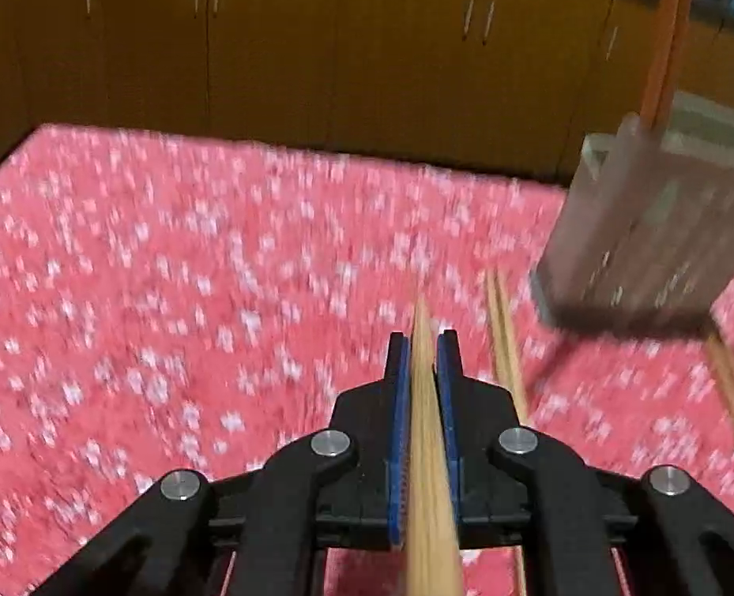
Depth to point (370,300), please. about 29.2 centimetres
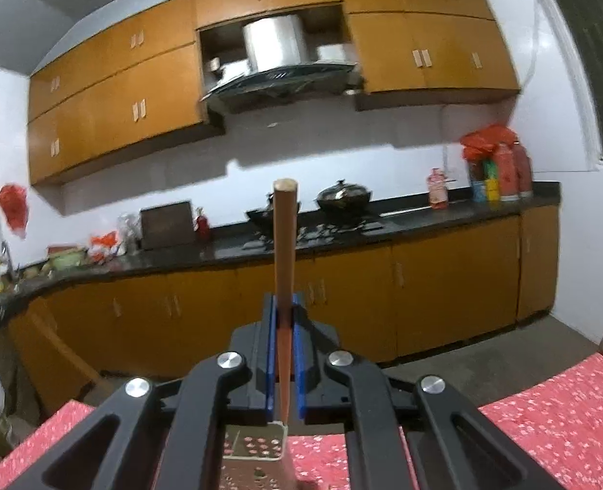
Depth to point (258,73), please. about 132.7 centimetres
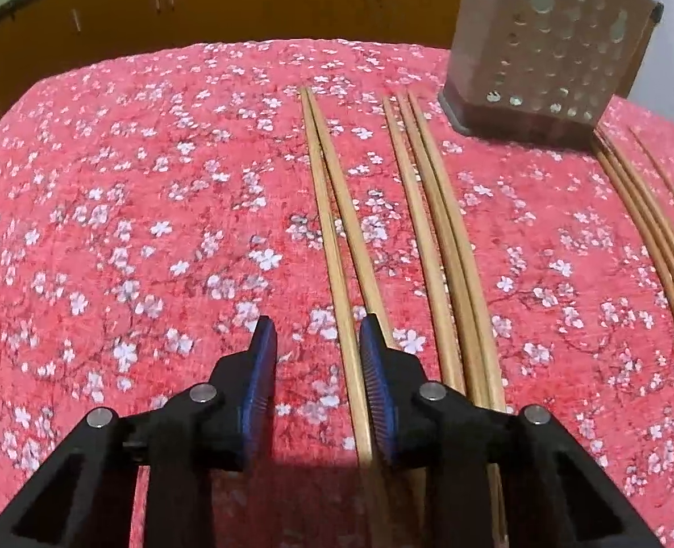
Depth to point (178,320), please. about 13.0 centimetres
